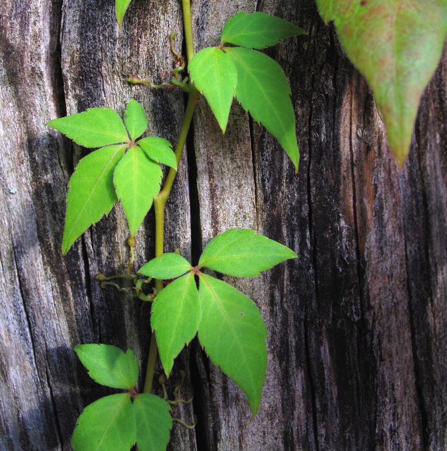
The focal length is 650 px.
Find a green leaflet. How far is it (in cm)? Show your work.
Location: (233, 336)
Endpoints: (209, 276), (258, 408)
Apparent span = √((258 − 209)² + (408 − 276)²) = 141 px
Physical span ≈ 6.0 cm
Depth = focal length × physical span / apparent span = 650 × 6.0 / 141 = 27.7 cm
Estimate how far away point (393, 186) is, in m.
0.31
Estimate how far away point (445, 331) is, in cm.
32.4
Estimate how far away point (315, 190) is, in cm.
30.7
